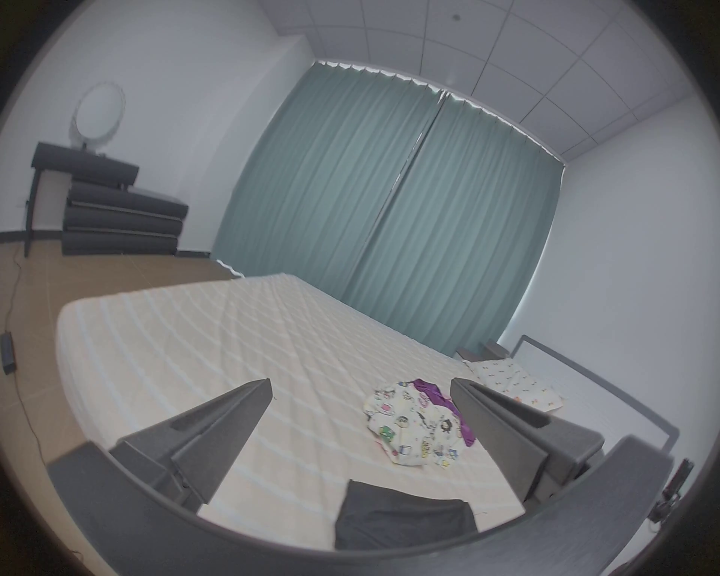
Could you check if pixel [371, 304] is closer to the camera than 4 m? Yes
Which is closer to the camera if you compare pixel [533, 295] and pixel [241, 195]? Pixel [533, 295]
What's the camera depth reading for pixel [468, 226]? Roughly 1.63 m
what depth is pixel [485, 303] at Roughly 1.69 m
Let me check the distance from pixel [241, 195] to pixel [485, 303]. Roughly 2.84 m
